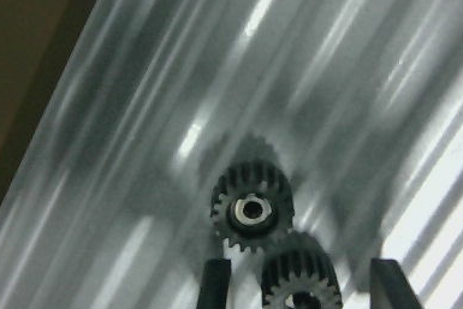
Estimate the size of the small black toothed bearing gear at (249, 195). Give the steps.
Real size ~ 2.2 cm
Endpoints: (245, 162), (257, 248)
Size in the image = sqrt((257 - 245)**2 + (248 - 162)**2) = 87 px
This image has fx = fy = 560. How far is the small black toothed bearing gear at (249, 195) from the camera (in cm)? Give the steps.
Distance from the camera = focal length * real size / size in the image = 560 * 2.2 / 87 = 14.2 cm
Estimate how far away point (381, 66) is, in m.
0.145
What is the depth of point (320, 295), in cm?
14.5
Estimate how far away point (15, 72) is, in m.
0.147
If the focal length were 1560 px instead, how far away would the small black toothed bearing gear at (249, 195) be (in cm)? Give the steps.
Distance from the camera = focal length * real size / size in the image = 1560 * 2.2 / 87 = 39.4 cm
